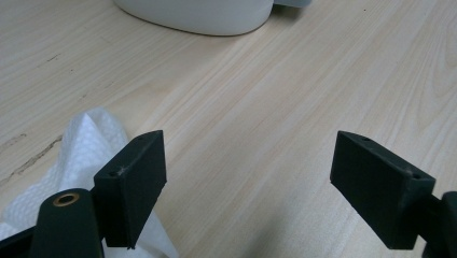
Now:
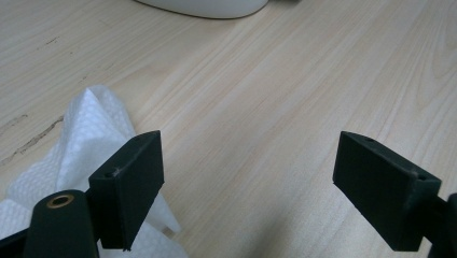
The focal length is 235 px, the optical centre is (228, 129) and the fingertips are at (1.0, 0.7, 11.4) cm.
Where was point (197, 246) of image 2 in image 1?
out of view
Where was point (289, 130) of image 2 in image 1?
[289, 151]
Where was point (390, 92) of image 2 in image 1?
[391, 112]
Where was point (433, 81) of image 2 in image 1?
[434, 100]
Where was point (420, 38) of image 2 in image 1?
[420, 55]
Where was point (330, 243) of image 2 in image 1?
out of view
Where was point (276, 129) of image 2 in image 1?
[276, 150]
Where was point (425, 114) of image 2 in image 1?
[426, 134]
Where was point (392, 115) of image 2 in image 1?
[393, 135]
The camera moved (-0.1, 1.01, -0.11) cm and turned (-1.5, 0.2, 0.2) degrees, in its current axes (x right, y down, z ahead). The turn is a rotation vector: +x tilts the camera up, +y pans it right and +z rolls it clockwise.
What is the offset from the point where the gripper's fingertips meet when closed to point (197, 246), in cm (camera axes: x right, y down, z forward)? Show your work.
In image 1: out of view, so can't triangulate
Depth by eye ~ 12.9 cm
Right of the camera = (x - centre x) * depth / focal length = (197 - 228) * 12.9 / 235 = -1.7 cm
Down from the camera = (y - centre y) * depth / focal length = (246 - 129) * 12.9 / 235 = 6.4 cm
Offset = (right, down, depth) - fingertips = (-1.7, 6.4, 12.9) - (1.0, 0.7, 11.4) = (-2.7, 5.7, 1.5) cm
If I closed now, would that point be between the fingertips? no
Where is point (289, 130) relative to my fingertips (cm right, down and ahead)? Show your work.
In image 1: (289, 151)
Lens distortion: small
With the camera's turn undone = (289, 151) rotated by (1.5, -0.2, -0.2) degrees = (288, 145)
Parallax in y = 145 - 130 = 15 px
Pixels from centre = 145 - 129 = 16 px
Depth = (focal length * move down - pixels from centre * move ahead) / parallax = (235 * 1.01 - 16 * (-0.11)) / 15 = (237.35 - (-1.76)) / 15 = 239.11 / 15 = 15.9 cm
Right of the camera = (x - centre x) * depth / focal length = (289 - 228) * 15.9 / 235 = 4.1 cm
Down from the camera = (y - centre y) * depth / focal length = (130 - 129) * 15.9 / 235 = 0.1 cm
Offset = (right, down, depth) - fingertips = (4.1, 0.1, 15.9) - (1.0, 0.7, 11.4) = (3.1, -0.6, 4.5) cm
If I closed now, would that point be between the fingertips? no
